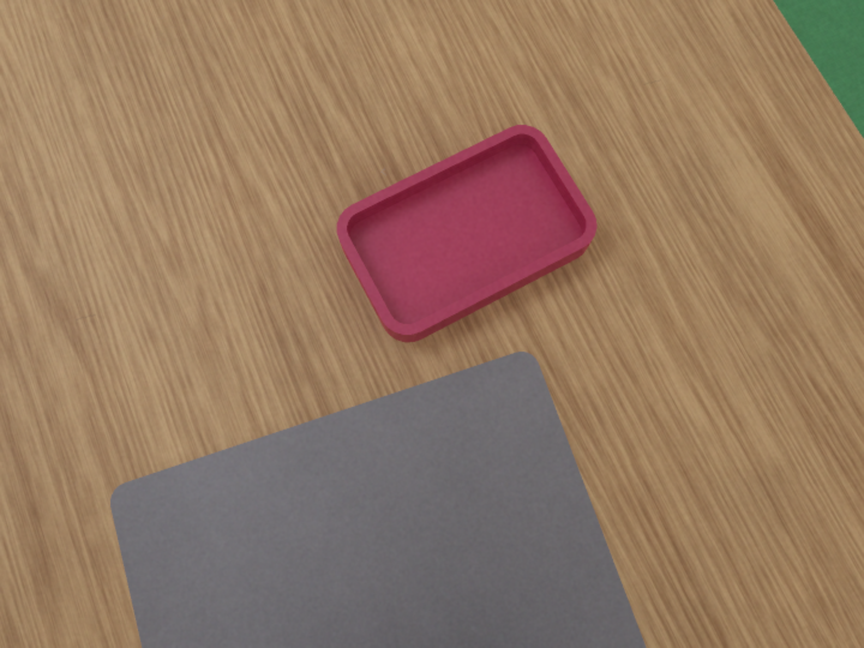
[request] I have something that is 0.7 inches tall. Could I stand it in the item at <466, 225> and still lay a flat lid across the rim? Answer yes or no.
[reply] no
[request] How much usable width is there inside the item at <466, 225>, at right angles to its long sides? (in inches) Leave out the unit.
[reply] 2.4
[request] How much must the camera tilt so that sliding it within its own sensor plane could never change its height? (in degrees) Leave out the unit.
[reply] 14
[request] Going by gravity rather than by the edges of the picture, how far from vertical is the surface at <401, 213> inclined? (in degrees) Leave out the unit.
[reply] 90
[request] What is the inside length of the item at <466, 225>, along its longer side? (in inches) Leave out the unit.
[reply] 4.0
